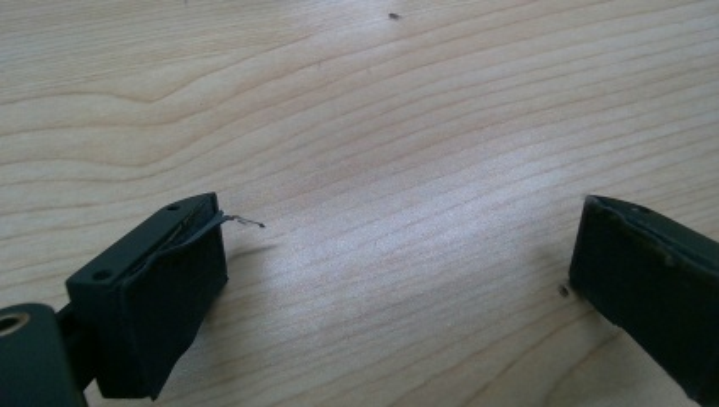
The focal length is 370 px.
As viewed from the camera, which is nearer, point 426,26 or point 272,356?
point 272,356

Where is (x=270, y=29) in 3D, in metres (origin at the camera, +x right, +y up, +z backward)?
(-0.033, 0.064, -0.134)

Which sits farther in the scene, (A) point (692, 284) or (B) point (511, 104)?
(B) point (511, 104)

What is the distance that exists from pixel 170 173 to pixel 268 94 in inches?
1.58

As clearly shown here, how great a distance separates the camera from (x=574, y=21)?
137 millimetres

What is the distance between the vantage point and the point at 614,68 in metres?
0.13

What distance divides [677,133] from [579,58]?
40 millimetres

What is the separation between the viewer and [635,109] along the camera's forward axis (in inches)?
4.76

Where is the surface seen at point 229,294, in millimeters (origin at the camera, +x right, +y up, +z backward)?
(-34, -24, -96)

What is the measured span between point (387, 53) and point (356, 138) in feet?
0.12

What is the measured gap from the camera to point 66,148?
0.11m

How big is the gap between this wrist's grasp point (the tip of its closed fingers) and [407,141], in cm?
2.8

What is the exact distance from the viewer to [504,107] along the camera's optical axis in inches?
4.76

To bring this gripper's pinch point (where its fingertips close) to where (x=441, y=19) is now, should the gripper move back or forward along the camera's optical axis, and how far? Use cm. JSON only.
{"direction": "forward", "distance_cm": 2.3}

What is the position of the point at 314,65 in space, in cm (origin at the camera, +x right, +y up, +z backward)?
(-1.6, 4.8, -12.7)

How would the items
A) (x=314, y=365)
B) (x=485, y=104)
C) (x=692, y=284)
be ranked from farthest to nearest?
(x=485, y=104)
(x=314, y=365)
(x=692, y=284)

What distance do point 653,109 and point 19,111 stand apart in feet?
0.68

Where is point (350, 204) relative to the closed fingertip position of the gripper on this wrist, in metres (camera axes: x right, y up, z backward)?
(-0.012, 0.007, 0.007)

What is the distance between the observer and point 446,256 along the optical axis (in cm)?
10.1

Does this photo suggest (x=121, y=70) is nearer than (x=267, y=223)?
No

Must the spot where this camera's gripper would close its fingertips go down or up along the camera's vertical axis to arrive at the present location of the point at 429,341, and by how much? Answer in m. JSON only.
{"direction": "down", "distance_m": 0.027}

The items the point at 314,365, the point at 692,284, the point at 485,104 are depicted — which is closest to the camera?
the point at 692,284

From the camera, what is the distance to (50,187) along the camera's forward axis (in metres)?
0.11

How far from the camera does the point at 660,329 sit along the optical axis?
2.62 inches

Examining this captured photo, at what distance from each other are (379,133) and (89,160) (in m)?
0.09

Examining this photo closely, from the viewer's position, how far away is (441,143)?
0.378 feet

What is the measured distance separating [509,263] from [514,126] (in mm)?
46
